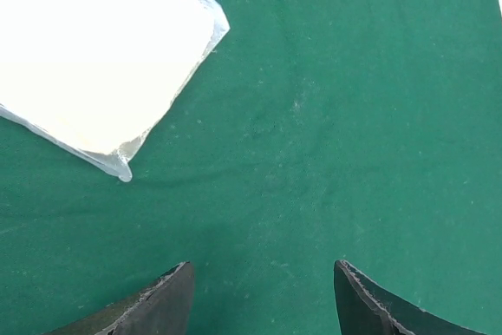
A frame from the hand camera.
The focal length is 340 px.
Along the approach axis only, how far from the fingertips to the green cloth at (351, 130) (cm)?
About 13.5 cm, forward only.

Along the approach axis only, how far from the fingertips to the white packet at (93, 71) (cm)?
About 8.0 cm, forward only.

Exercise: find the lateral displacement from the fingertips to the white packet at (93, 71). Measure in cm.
8.4 cm to the left or so.

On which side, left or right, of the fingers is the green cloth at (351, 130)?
Easy: right.

